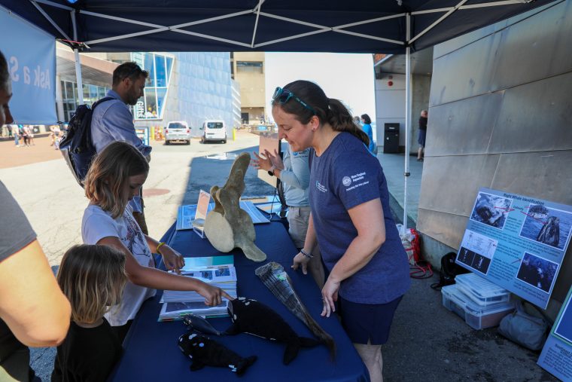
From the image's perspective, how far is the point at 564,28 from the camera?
2498 mm

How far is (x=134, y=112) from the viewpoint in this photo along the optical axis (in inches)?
1069

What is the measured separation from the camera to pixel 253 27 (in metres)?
3.54

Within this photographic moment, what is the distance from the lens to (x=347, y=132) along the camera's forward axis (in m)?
1.43

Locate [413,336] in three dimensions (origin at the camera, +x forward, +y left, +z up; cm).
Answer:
(272, -99, -112)

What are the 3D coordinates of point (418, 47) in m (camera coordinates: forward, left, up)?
(3.52, -1.33, 1.44)

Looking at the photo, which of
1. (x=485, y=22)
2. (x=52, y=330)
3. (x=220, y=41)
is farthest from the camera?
(x=220, y=41)

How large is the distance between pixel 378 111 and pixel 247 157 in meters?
12.1

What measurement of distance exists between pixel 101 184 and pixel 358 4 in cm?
295

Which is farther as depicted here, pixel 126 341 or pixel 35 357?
pixel 35 357

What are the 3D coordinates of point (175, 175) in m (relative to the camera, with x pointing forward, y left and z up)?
(10.30, 3.22, 0.46)

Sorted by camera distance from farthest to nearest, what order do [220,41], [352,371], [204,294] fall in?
[220,41]
[204,294]
[352,371]

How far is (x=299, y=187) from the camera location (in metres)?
2.38

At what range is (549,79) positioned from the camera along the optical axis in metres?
2.64

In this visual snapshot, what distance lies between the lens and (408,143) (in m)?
3.97

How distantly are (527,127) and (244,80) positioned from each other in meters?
59.9

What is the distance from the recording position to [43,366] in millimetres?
2387

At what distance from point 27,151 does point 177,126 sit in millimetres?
7766

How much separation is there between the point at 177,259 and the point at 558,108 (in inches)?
111

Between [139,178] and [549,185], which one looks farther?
[549,185]

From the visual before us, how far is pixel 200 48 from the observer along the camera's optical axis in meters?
3.68

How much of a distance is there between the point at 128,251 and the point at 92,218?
0.19m

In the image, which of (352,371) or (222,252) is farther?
(222,252)
